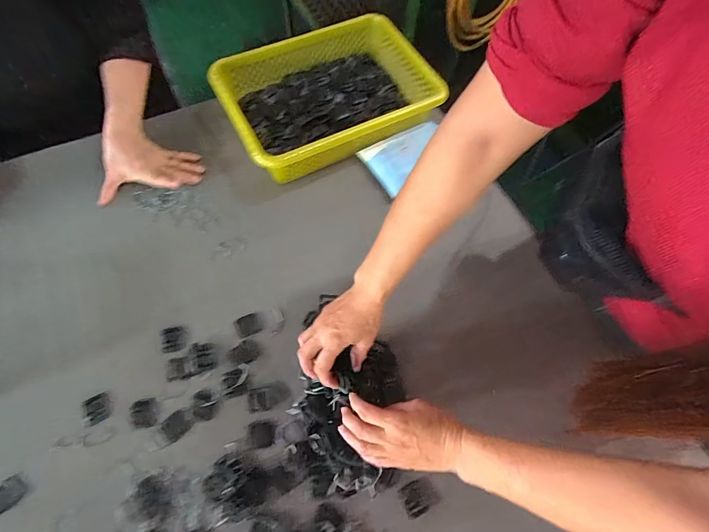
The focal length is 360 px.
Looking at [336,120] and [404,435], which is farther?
[336,120]

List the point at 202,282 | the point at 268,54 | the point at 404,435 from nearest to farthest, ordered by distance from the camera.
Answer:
1. the point at 404,435
2. the point at 202,282
3. the point at 268,54

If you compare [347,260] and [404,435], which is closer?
[404,435]

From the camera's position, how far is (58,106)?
2.247 feet

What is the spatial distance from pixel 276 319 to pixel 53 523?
13.76 inches

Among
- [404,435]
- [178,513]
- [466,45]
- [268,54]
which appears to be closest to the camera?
[404,435]

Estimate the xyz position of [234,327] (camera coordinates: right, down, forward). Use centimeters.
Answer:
(-17.5, 9.0, 53.0)

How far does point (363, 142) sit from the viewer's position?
0.63 metres

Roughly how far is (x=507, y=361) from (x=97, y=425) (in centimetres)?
56.1

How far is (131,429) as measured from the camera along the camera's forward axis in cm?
47.4

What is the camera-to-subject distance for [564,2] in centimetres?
21.6

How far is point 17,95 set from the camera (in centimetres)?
64.4

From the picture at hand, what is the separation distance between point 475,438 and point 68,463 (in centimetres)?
49.6

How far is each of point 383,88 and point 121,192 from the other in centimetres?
51.2

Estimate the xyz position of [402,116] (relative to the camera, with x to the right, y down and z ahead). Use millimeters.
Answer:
(81, -253, 617)

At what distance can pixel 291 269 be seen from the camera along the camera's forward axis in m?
0.56

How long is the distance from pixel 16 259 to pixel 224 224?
31.9 cm

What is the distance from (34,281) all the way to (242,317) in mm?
331

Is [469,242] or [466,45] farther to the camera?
[466,45]

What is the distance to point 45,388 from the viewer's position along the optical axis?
486 mm

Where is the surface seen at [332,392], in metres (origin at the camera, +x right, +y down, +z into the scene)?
(-0.029, 0.163, 0.471)

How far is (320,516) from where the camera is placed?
44.2 cm

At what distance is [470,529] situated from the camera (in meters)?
0.44
